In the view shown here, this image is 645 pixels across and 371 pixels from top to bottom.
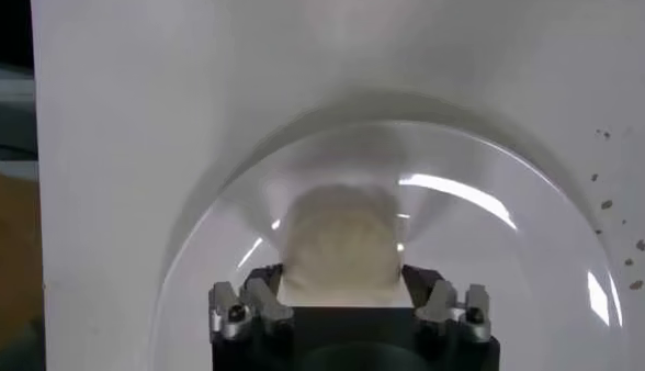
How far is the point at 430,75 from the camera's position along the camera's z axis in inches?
9.94

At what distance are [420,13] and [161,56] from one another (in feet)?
0.592

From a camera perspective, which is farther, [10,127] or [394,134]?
[10,127]

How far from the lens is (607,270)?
24.0 cm

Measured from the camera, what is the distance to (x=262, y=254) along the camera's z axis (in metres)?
0.243

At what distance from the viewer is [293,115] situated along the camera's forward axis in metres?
0.252

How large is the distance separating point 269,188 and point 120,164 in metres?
0.109

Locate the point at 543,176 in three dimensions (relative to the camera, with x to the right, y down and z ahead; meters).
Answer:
(0.143, -0.006, 0.232)

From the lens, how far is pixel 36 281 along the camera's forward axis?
101.9 cm

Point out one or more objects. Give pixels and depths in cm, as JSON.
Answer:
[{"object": "steamer", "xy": [339, 243], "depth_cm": 23.6}, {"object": "plate", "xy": [520, 259], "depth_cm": 24.9}]

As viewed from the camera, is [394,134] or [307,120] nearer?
[394,134]

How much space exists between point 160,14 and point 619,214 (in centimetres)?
35.2

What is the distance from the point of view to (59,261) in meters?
0.253

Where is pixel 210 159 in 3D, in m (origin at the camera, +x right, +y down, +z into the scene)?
(-0.078, -0.018, 0.253)

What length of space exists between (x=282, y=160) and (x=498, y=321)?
0.190 meters

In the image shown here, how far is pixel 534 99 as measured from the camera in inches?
9.99

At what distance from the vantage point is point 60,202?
0.252 metres

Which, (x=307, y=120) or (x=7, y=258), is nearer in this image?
(x=307, y=120)
